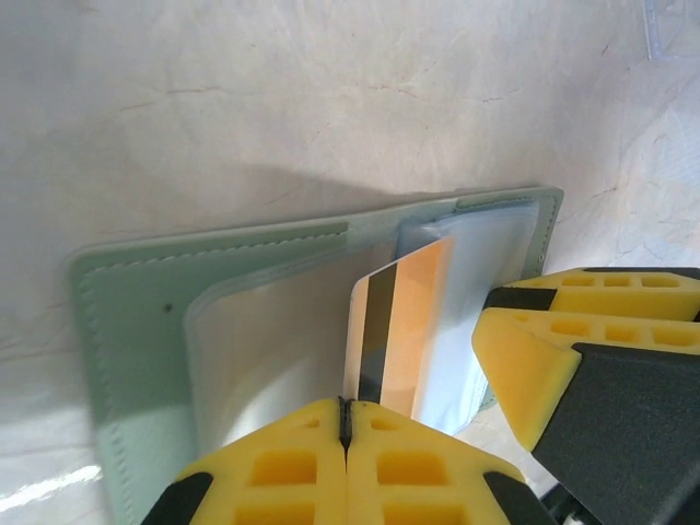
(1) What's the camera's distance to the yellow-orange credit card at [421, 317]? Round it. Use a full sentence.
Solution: The camera is separated from the yellow-orange credit card at [421, 317] by 0.13 meters.
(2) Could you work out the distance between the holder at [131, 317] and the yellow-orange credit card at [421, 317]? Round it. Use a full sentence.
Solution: The 3D distance between the holder at [131, 317] and the yellow-orange credit card at [421, 317] comes to 0.08 meters.
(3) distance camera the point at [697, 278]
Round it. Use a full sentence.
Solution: The camera is separated from the point at [697, 278] by 0.14 meters.
